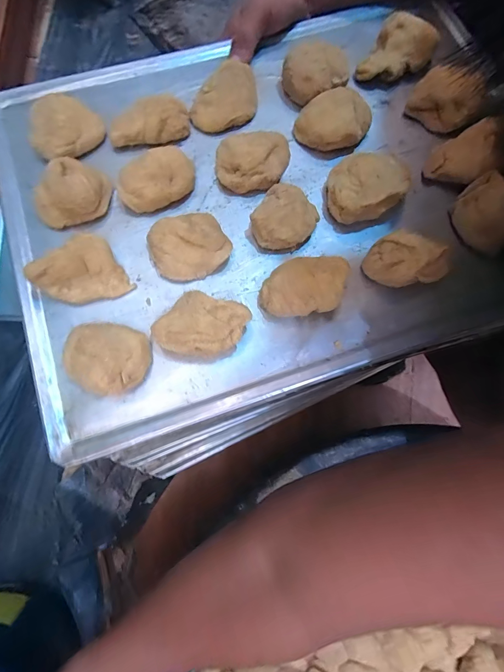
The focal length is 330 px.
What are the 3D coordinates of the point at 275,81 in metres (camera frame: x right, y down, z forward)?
(0.021, -0.237, 0.306)

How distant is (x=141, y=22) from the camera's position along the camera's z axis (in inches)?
29.46

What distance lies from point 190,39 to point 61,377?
907 millimetres

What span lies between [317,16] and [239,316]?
320 millimetres

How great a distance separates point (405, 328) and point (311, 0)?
0.322 m

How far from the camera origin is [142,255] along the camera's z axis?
25.9cm

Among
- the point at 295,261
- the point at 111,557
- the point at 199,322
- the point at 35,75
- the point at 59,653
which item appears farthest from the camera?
the point at 35,75

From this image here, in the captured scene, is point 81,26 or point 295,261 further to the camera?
point 81,26

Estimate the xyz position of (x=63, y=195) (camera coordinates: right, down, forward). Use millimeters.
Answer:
(-136, -101, 230)

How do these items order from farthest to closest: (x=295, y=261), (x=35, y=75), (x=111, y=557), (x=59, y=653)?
(x=35, y=75), (x=111, y=557), (x=59, y=653), (x=295, y=261)

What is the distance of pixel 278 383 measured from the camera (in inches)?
9.39

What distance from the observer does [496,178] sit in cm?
25.9

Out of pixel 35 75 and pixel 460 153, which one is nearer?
pixel 460 153

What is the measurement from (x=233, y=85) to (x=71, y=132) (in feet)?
0.460

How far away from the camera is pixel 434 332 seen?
0.829 feet

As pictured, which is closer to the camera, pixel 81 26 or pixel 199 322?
pixel 199 322

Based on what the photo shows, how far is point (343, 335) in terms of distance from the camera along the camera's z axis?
0.832 ft

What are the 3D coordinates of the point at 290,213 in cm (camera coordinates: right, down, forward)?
(2.8, -9.2, 24.9)

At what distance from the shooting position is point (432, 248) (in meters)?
0.245

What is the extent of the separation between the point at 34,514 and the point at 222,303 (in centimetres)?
64.2

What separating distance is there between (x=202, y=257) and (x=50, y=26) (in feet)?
2.988

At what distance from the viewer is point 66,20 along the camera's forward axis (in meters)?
0.719

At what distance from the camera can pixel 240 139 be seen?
271mm
